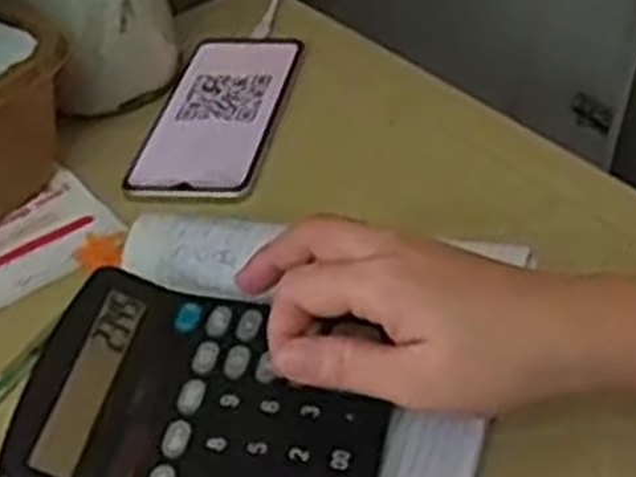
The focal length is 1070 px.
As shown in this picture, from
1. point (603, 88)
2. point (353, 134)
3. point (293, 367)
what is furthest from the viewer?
point (603, 88)

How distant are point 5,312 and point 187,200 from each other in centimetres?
10.9

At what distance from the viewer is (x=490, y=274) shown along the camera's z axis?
43.3cm

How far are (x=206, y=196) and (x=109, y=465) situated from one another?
194 millimetres

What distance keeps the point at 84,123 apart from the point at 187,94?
0.064m

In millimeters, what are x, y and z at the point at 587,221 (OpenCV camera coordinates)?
(143, -8, 557)

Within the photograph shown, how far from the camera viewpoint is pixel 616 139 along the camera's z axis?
44.48 inches

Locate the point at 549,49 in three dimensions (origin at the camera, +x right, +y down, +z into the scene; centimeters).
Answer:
(24.6, -20.1, 111.2)

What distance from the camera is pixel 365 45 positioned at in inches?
27.25

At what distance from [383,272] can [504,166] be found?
0.625 feet

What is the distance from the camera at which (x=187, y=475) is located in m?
0.443

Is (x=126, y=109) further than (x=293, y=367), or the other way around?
(x=126, y=109)

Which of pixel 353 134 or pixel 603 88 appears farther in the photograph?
pixel 603 88

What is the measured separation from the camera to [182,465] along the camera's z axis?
445 mm

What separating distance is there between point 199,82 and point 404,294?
310 millimetres

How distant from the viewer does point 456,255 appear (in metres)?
0.439

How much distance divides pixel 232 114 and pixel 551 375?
12.05 inches

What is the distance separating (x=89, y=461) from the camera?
448mm

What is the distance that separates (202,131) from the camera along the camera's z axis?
0.646 metres

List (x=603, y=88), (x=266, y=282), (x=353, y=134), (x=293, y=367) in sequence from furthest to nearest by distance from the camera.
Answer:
(x=603, y=88) → (x=353, y=134) → (x=266, y=282) → (x=293, y=367)

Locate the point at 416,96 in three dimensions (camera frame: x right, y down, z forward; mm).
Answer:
(58, -84, 629)

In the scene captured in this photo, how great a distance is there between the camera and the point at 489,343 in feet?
1.357
